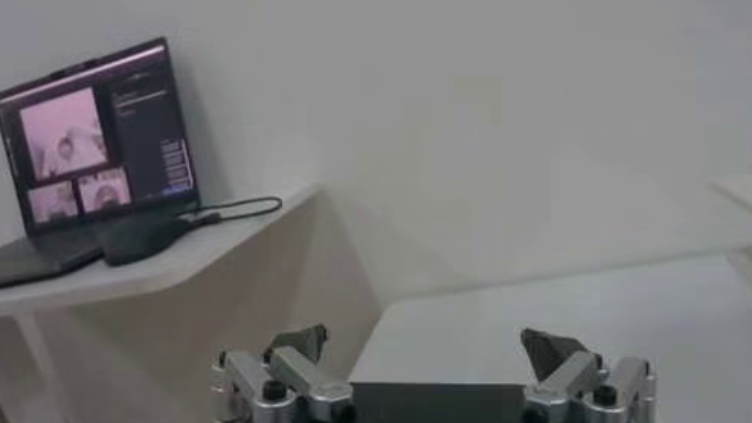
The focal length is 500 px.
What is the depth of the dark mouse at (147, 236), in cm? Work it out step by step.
Actual span ≈ 9.6 cm
Endpoints: (104, 250), (190, 224)
Apparent span = √((190 - 104)² + (250 - 224)²) = 90 px
Depth = focal length × actual span / apparent span = 500 × 9.6 / 90 = 53.3 cm
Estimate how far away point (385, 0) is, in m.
0.68
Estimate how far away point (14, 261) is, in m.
0.65
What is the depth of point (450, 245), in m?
0.73
